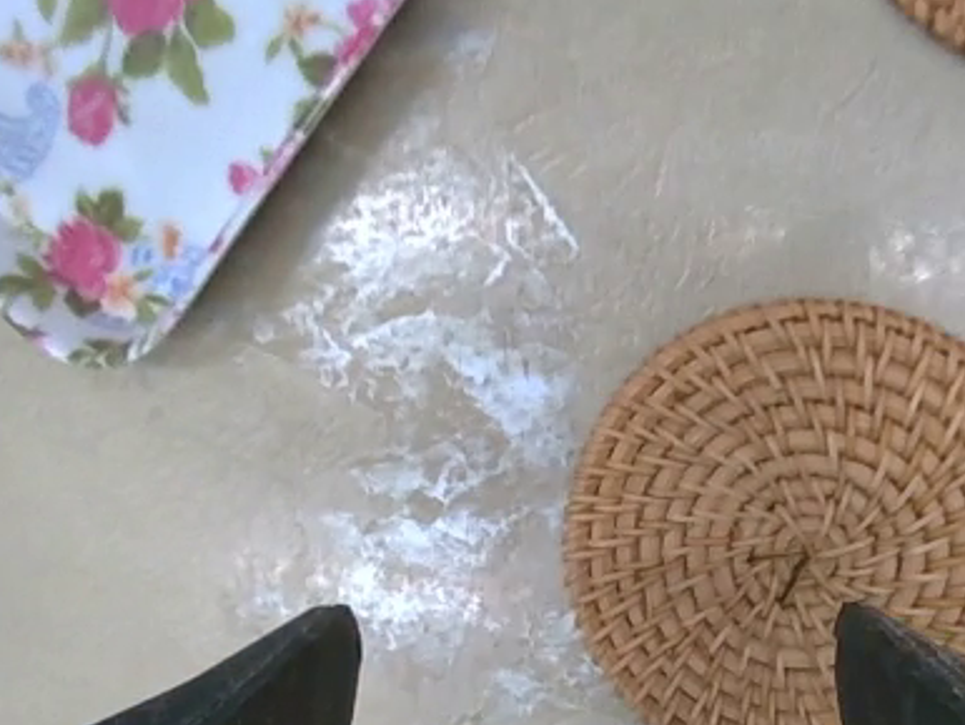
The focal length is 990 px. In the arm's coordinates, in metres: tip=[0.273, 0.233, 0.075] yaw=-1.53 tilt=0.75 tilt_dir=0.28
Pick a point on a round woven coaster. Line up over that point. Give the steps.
Round woven coaster: pixel (810, 457)
Where the gripper would land: (660, 558)
Gap right in the image: about 0.030 m
Gap up in the image: about 0.022 m
Image right, in the arm's axes = (cos(yaw), sin(yaw)) = (cos(-1.53), sin(-1.53)) = (0.041, -0.999)
Image up, in the arm's axes = (-sin(yaw), cos(yaw)) = (0.999, 0.041)
Move = gap right * image right + gap up * image up = 0.030 * (0.041, -0.999) + 0.022 * (0.999, 0.041) = (0.023, -0.029) m
Goal = tip + move = (0.273, 0.233) + (0.023, -0.029) = (0.296, 0.204) m
Length of the move = sqrt(0.023^2 + (-0.029)^2) = 0.037 m
Already lined up (within 0.02 m)? 0.037 >= 0.02, so no
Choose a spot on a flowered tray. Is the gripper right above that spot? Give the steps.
Flowered tray: pixel (68, 84)
Where the gripper would land: (660, 558)
Gap right in the image: about -0.126 m
Gap up in the image: about 0.099 m
Image right, in the arm's axes = (cos(yaw), sin(yaw)) = (cos(-1.53), sin(-1.53)) = (0.041, -0.999)
Image up, in the arm's axes = (-sin(yaw), cos(yaw)) = (0.999, 0.041)
Move = gap right * image right + gap up * image up = -0.126 * (0.041, -0.999) + 0.099 * (0.999, 0.041) = (0.094, 0.130) m
Goal = tip + move = (0.273, 0.233) + (0.094, 0.130) = (0.367, 0.363) m
Length of the move = sqrt(0.094^2 + 0.130^2) = 0.160 m
Lined up (within 0.02 m)? 0.160 >= 0.02, so no
